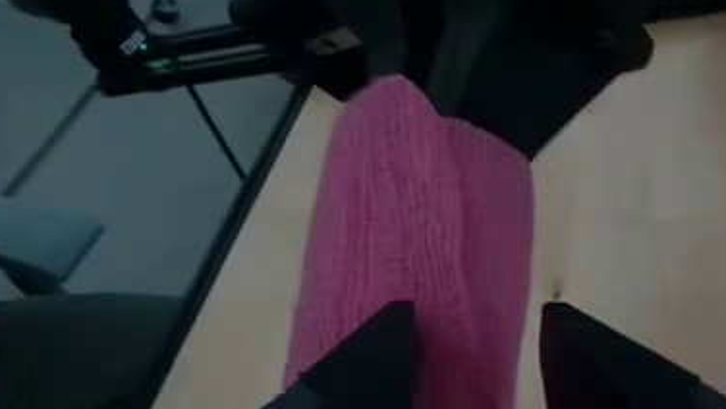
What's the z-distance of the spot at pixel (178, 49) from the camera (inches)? 27.2
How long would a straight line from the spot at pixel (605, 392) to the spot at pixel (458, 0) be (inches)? 4.0
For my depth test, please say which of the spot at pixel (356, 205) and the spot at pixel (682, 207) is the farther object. spot at pixel (682, 207)
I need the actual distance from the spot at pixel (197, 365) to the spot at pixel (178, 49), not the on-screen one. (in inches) 15.8
